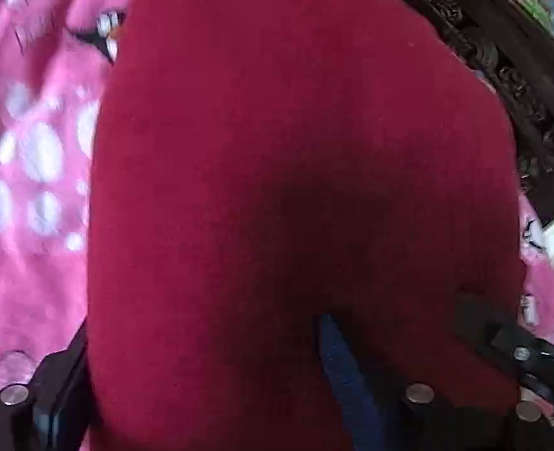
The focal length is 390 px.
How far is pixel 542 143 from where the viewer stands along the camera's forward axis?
76.6 cm

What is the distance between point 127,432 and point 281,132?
85mm

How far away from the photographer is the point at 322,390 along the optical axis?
0.340ft

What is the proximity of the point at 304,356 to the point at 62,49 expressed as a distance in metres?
0.149

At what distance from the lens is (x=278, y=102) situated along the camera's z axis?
0.337ft

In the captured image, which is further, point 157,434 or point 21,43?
point 21,43

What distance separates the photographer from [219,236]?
0.092 metres

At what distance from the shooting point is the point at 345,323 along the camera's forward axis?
0.344 ft

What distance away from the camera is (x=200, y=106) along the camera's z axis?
0.099 m

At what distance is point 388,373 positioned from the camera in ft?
0.279

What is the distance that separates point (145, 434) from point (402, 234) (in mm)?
96

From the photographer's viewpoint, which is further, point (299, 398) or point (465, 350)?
point (465, 350)

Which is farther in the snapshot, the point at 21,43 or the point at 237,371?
the point at 21,43

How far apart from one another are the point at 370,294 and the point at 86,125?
0.116m

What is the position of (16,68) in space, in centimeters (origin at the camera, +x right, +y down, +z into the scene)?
(-9.9, -6.1, 11.9)

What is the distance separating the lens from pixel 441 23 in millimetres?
966

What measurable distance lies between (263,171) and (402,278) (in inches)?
2.36

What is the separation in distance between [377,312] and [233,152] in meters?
0.065

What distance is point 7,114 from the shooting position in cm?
11.7

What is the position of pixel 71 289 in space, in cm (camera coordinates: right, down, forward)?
(-6.8, 2.2, 11.8)

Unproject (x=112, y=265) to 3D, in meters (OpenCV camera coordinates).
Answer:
(-0.038, 0.010, 0.085)
